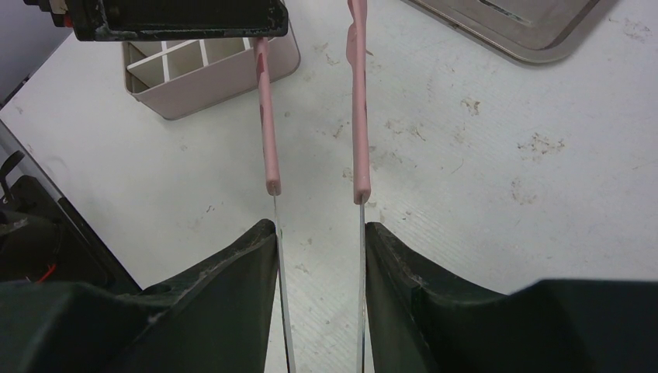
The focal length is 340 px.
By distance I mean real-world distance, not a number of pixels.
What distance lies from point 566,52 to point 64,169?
569mm

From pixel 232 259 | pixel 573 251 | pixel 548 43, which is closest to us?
pixel 232 259

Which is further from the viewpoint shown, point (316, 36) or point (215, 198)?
point (316, 36)

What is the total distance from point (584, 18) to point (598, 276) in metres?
0.236

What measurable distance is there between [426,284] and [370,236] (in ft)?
0.148

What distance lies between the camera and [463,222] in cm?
29.6

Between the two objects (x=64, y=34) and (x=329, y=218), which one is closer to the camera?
(x=329, y=218)

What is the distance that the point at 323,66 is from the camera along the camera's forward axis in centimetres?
37.2

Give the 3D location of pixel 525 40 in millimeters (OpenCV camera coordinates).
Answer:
(196, -142, 327)

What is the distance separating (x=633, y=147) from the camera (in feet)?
0.926

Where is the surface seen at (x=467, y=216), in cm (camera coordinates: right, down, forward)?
(12.5, 2.7, 29.7)

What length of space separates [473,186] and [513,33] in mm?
164

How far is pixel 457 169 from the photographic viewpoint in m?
0.310

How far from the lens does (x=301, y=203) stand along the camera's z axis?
334 millimetres

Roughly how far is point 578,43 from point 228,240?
38.2 cm

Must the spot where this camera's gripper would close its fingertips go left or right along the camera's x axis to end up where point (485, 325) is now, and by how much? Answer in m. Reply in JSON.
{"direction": "right", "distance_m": 0.024}

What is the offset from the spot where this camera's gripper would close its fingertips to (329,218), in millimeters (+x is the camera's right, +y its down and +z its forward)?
(6, 13, 174)

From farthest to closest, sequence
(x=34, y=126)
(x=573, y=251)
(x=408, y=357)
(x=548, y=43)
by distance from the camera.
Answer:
(x=34, y=126)
(x=548, y=43)
(x=573, y=251)
(x=408, y=357)

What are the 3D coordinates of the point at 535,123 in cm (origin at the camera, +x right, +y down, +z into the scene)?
(19.1, -5.7, 30.5)

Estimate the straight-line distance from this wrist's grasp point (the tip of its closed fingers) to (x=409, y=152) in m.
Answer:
0.199

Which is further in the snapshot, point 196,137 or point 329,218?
point 196,137

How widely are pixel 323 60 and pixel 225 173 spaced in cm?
16.5

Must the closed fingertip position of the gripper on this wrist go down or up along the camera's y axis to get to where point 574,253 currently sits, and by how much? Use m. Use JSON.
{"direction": "down", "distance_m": 0.037}

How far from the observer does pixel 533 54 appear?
1.023 ft

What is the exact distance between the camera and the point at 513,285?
27.5 cm

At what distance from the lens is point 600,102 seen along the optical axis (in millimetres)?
297

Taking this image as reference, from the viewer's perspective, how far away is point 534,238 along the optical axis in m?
0.280
